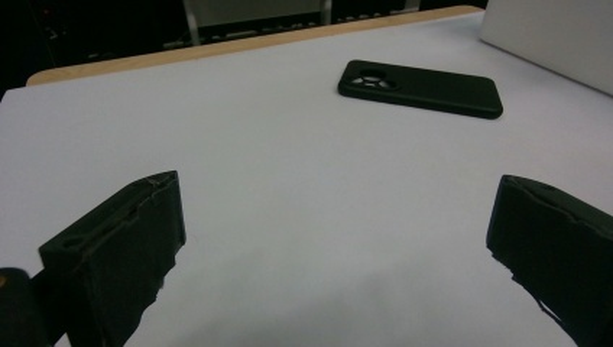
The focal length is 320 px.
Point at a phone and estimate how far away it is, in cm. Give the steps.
Position in the image: (440, 90)
Edge pixels: (343, 75), (498, 100)
Apparent size = sqrt((498 - 343)^2 + (100 - 75)^2) = 157 px
Real size: about 16.0 cm
Depth = focal length * real size / apparent size = 320 * 16.0 / 157 = 32.6 cm
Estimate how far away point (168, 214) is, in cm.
8.0
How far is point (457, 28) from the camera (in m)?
0.497
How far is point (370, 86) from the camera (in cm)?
32.7
